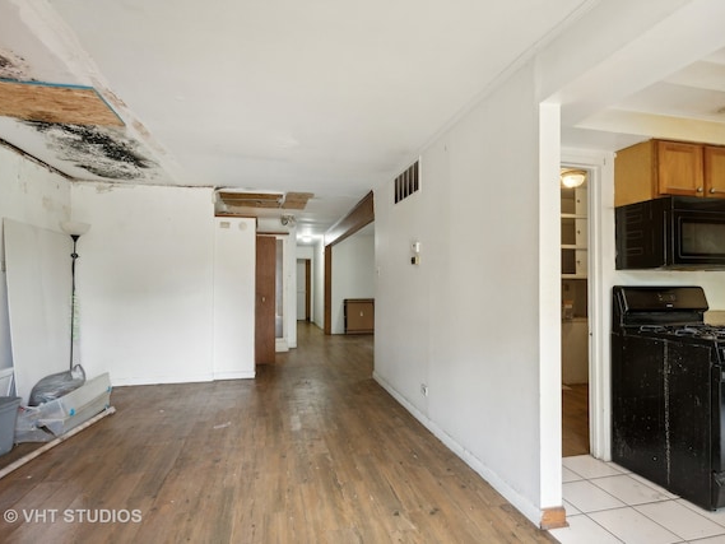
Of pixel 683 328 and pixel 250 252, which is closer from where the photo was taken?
pixel 683 328

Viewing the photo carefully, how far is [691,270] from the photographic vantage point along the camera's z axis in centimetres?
281

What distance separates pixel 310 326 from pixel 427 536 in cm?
918

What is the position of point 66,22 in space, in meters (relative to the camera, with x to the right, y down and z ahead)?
(-1.37, -1.16, 1.83)

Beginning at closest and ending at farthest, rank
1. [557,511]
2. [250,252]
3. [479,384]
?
[557,511]
[479,384]
[250,252]

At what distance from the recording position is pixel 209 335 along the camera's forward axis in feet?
16.6

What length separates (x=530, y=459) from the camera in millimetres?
2049

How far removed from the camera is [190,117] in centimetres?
289

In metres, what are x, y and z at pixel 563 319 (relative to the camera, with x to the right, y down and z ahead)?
(2.44, 0.57, 4.69)

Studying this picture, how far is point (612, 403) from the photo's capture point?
276 centimetres

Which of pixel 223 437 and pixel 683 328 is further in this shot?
pixel 223 437

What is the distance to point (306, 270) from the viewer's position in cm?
1204

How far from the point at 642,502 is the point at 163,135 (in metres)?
4.20

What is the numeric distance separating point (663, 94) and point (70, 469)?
4.48 metres

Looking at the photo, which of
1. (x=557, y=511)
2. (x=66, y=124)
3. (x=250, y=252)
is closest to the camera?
(x=557, y=511)

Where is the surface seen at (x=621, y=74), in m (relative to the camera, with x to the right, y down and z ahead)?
(1.13, -0.86, 1.68)

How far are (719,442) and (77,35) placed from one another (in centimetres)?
391

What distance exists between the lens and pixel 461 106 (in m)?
2.68

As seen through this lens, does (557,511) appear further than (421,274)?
No

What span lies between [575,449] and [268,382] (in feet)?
11.4

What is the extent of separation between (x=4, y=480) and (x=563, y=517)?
337cm

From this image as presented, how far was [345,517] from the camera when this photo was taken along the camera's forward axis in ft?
6.90

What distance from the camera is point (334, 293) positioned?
9.45 meters
